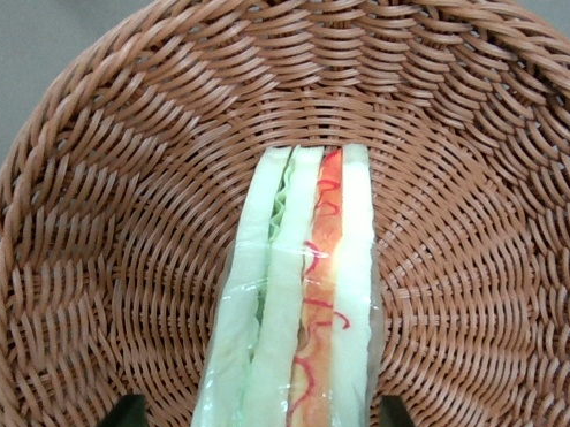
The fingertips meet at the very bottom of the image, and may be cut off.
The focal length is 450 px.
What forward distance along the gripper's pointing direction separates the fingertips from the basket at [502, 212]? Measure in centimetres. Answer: approximately 6.1 cm
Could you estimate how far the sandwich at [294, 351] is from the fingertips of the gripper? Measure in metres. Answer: approximately 0.039 m
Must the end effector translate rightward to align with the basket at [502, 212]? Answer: yes
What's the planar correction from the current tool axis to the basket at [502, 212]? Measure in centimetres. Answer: right 11.0 cm; up 6.8 cm
